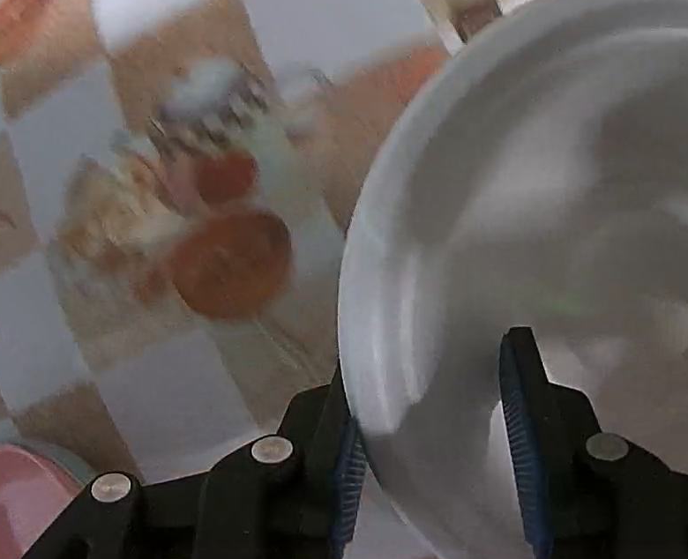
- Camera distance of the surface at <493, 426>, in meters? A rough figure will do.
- approximately 0.12 m
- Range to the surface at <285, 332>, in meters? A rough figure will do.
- approximately 0.22 m
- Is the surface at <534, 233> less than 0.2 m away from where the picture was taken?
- yep
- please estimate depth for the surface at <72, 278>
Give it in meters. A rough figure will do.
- approximately 0.23 m
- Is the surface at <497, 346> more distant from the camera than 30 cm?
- nope
